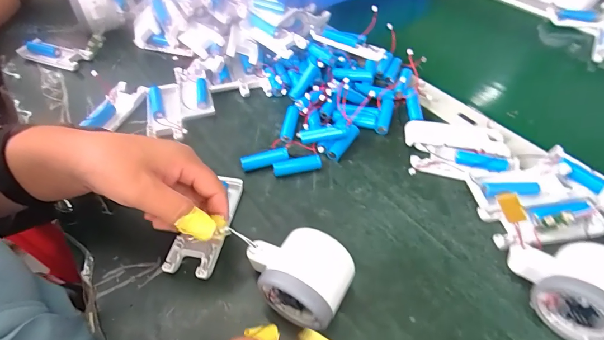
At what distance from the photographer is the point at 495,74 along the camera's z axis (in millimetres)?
850

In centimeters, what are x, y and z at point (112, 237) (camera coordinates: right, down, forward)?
(-18.5, 6.6, 34.7)

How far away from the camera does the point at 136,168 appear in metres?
0.259

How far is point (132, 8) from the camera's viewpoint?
59.3cm

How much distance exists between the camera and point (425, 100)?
1.481ft

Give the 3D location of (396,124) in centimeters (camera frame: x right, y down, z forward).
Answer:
(11.3, -5.4, 43.0)

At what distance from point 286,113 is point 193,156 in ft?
0.578

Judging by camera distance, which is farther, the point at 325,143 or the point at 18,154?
the point at 325,143

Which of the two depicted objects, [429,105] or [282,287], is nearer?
[282,287]

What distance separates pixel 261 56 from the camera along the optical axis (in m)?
0.487

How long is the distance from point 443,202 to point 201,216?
0.234 metres

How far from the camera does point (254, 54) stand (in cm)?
47.0

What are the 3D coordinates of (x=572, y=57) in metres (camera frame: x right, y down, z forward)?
(0.516, -0.215, 0.690)

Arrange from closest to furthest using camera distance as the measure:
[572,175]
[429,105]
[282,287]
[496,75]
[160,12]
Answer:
[282,287] < [572,175] < [429,105] < [160,12] < [496,75]

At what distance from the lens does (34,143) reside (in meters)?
0.275

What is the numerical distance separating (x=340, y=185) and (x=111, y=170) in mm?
211

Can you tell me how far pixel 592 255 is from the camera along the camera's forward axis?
0.267 m

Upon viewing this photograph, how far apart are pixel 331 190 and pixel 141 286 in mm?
194

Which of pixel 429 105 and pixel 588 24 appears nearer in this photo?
pixel 429 105

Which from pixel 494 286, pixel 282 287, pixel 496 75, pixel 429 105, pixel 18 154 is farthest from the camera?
pixel 496 75

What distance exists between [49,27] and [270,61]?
0.384 metres

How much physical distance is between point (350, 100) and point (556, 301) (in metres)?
0.278

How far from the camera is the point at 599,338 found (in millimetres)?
258
